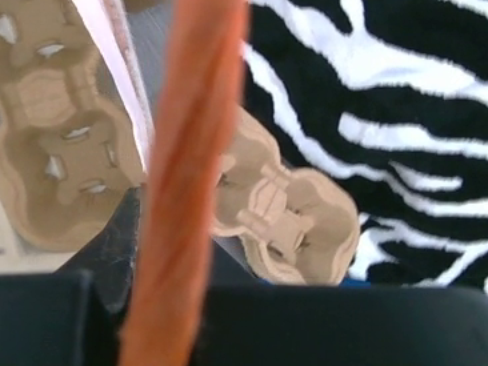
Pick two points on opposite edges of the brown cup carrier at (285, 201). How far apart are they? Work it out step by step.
Actual span ≈ 9.7 cm
Opposite edges: (245, 252), (312, 169)
Span in pixels = √((312 − 245)² + (252 − 169)²) = 107 px
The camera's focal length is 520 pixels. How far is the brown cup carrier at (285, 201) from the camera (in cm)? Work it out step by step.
Depth = focal length × actual span / span in pixels = 520 × 9.7 / 107 = 47.1 cm
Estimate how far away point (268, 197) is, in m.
0.45
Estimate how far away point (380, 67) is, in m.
0.43
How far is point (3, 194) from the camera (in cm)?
34.7
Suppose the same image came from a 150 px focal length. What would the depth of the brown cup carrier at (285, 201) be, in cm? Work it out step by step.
Depth = focal length × actual span / span in pixels = 150 × 9.7 / 107 = 13.6 cm
